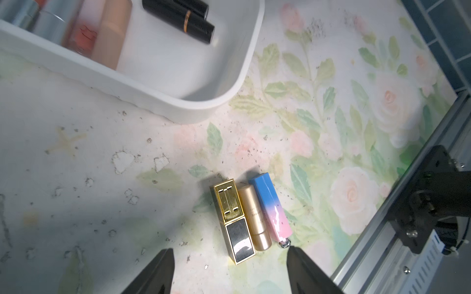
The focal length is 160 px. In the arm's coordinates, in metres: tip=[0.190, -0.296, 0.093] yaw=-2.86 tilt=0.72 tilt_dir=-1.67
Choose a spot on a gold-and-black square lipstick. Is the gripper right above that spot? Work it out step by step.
Gold-and-black square lipstick: pixel (234, 223)
Spot straight below the gripper: (205, 223)
Offset right in the image ~ 0.026 m
Offset up in the image ~ 0.002 m
Image right, in the arm's axes = (cos(yaw), sin(yaw)) = (cos(-2.86), sin(-2.86)) = (-0.961, -0.278)
Image up, in the arm's axes = (-sin(yaw), cos(yaw)) = (0.278, -0.961)
Move = offset right * image right + offset up * image up = 0.026 * (-0.961, -0.278) + 0.002 * (0.278, -0.961) = (-0.024, -0.009) m
Target = tip + move = (0.190, -0.296) + (-0.024, -0.009) = (0.166, -0.305) m
Distance to move = sqrt((-0.024)**2 + (-0.009)**2) = 0.026 m
Lined up (within 0.02 m)? 0.026 >= 0.02, so no
